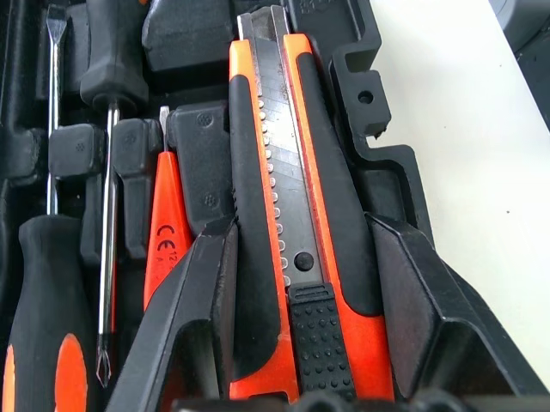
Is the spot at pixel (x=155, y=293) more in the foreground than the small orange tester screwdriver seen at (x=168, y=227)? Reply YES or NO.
YES
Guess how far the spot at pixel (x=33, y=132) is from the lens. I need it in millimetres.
It's 120 millimetres away.
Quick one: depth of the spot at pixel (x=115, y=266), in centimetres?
It's about 10.8 centimetres away.
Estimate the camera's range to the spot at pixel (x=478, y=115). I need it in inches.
Roughly 5.3 inches.
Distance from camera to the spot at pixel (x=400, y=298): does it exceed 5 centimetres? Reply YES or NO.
YES
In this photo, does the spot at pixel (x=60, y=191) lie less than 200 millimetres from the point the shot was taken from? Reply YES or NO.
YES
